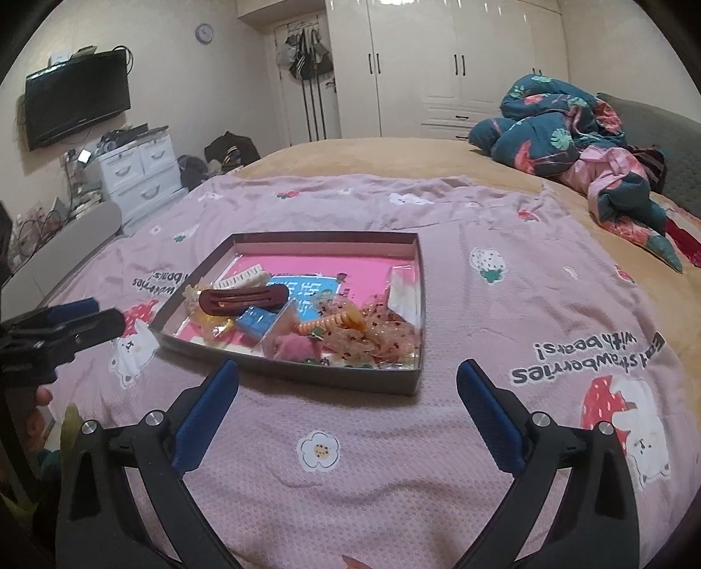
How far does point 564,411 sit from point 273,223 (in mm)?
542

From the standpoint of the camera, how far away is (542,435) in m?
0.053

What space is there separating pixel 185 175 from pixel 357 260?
5.607ft

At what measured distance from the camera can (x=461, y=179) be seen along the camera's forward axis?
619 millimetres

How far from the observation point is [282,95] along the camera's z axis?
2.761 metres

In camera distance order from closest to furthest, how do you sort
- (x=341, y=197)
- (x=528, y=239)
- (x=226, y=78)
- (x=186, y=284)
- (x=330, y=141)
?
(x=186, y=284)
(x=528, y=239)
(x=341, y=197)
(x=330, y=141)
(x=226, y=78)

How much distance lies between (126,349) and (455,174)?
0.927 meters

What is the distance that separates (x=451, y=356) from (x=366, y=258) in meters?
0.201

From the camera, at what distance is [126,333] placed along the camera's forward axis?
0.289 meters

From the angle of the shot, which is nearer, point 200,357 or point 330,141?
point 200,357

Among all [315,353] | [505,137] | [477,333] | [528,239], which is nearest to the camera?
[315,353]

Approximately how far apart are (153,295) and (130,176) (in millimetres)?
1276

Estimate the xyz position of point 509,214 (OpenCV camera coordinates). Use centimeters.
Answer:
(31.6, -13.9, 45.7)

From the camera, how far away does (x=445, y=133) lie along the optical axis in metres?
2.209

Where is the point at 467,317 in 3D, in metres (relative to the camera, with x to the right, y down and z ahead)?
(0.130, 0.036, 0.279)

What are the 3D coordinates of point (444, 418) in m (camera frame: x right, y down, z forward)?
(0.076, 0.108, 0.191)

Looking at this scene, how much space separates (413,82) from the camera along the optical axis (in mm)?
1969

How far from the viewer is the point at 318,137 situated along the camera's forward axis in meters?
3.048

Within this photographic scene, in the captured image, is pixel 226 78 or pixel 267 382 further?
pixel 226 78

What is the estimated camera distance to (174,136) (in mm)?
1629

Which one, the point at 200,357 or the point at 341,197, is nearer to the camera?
the point at 200,357

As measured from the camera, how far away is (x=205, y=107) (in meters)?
1.851

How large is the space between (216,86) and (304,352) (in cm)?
291.2
